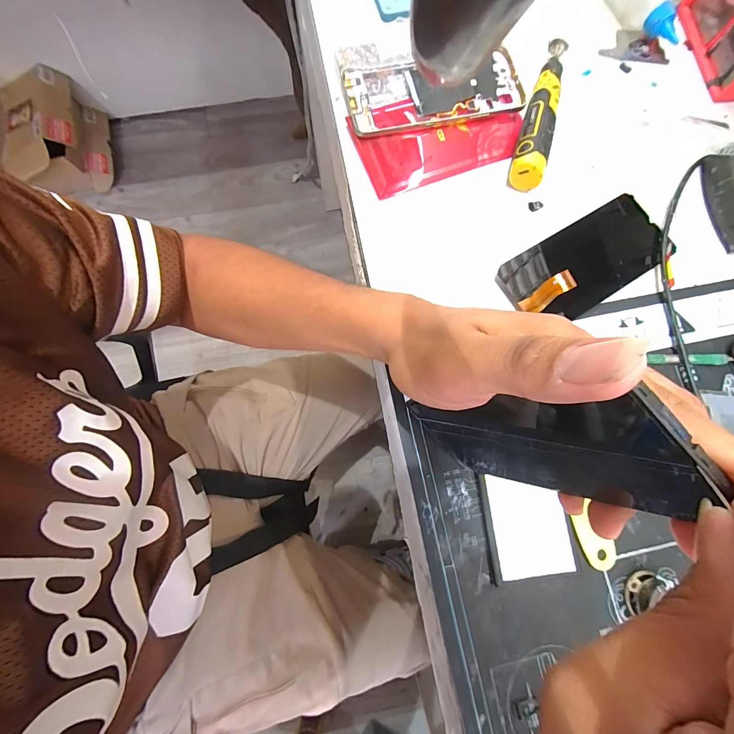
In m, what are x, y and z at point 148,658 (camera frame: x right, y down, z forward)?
(-0.164, 0.219, 0.251)

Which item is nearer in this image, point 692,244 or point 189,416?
point 692,244

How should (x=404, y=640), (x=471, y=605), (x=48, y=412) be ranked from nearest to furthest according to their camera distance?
(x=48, y=412) < (x=471, y=605) < (x=404, y=640)

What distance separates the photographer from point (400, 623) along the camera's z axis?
0.474 metres

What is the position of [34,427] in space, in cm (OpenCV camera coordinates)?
(-17.7, 3.2, 17.8)

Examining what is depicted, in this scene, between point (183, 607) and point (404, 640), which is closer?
point (183, 607)

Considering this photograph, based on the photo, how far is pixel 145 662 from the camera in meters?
0.249

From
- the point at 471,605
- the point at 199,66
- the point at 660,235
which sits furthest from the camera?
the point at 199,66

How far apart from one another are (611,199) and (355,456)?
34.69 inches

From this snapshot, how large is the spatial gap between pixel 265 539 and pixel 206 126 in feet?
4.603

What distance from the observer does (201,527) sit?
1.101ft

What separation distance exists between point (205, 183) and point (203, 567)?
126.3 cm

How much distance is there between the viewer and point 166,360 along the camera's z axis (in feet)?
3.434

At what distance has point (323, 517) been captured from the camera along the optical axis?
0.983 meters

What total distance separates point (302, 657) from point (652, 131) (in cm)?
67.3

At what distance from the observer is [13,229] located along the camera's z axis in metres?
0.182

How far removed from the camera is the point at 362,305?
8.11 inches

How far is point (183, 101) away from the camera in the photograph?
1160 mm

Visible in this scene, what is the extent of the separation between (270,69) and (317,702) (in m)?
1.592

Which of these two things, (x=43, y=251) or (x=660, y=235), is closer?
(x=43, y=251)

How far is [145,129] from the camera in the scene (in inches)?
45.50

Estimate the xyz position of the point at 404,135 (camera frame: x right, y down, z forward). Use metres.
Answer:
(0.035, -0.217, 0.314)

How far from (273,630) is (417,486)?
0.300 meters
